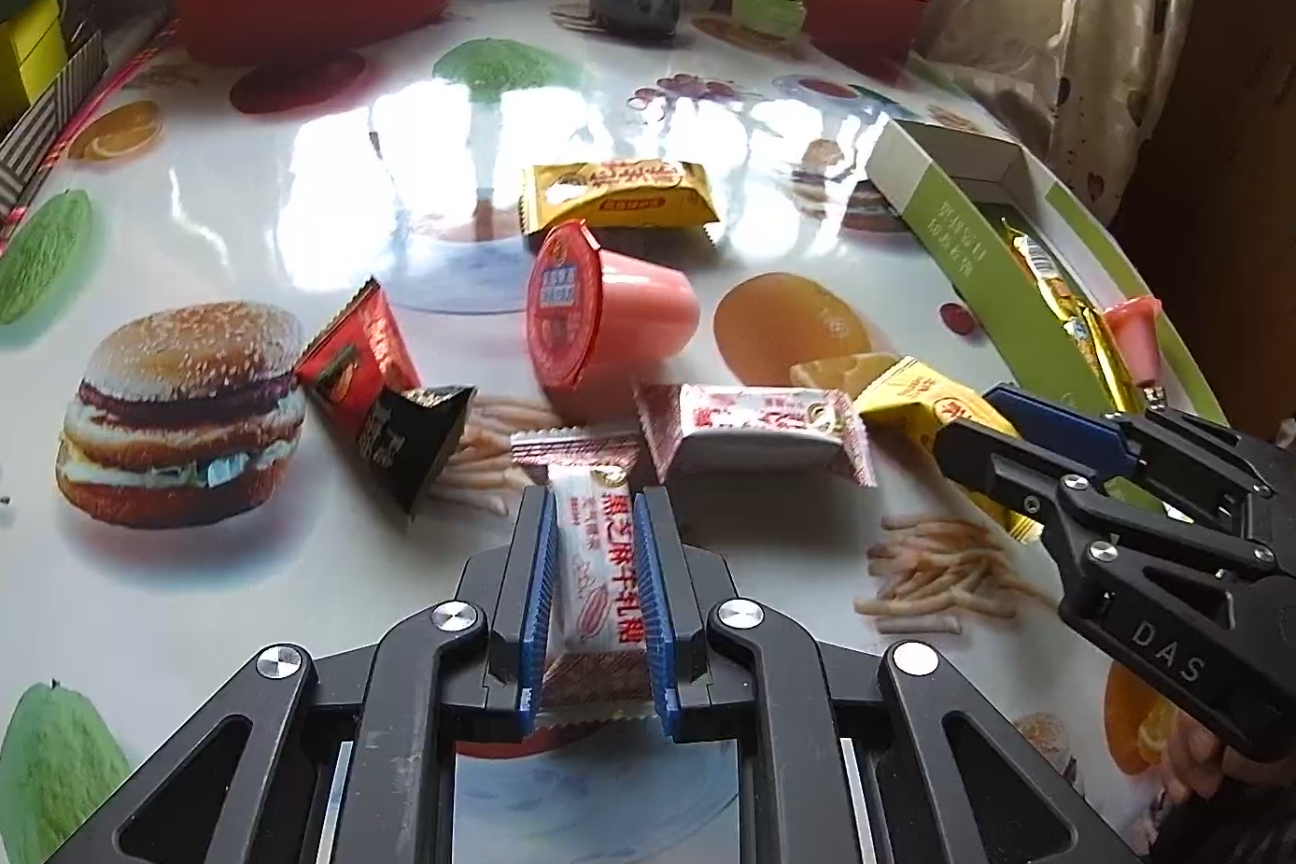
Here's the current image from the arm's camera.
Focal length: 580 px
[INFO] farther object (the pink jelly cup at [600, 311] | the yellow snack at [652, 193]): The yellow snack
[INFO] est. length of the yellow snack at [652, 193]: 0.073 m
[INFO] real distance the yellow snack at [652, 193] to the pink jelly cup at [600, 311]: 0.082 m
